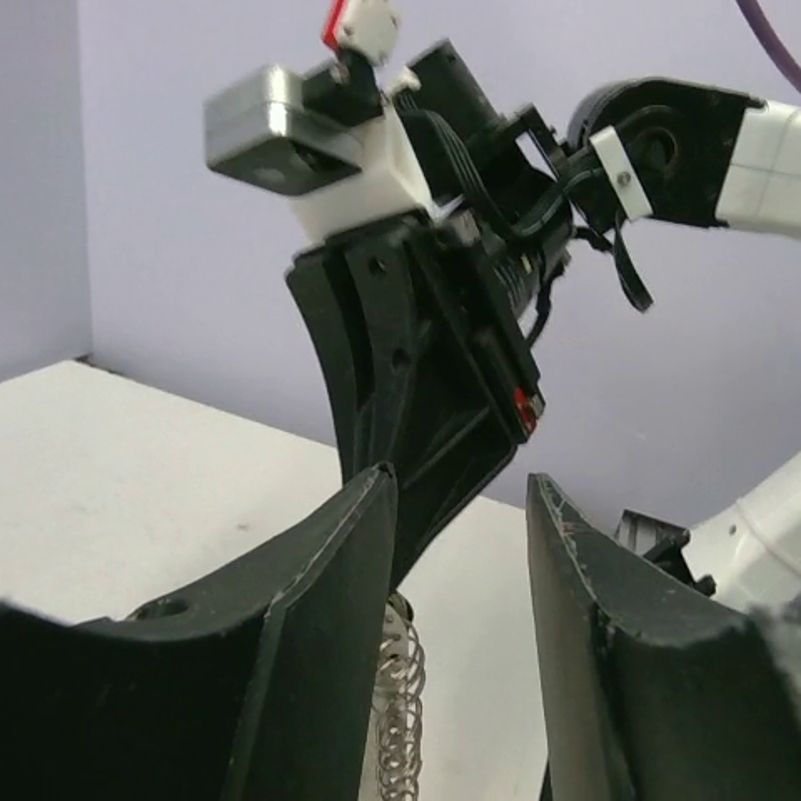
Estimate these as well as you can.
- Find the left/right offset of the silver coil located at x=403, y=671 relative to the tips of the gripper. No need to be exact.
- left by 0.02 m
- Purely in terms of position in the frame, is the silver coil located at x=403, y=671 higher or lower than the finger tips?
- lower
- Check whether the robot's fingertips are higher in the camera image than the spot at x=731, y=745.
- yes
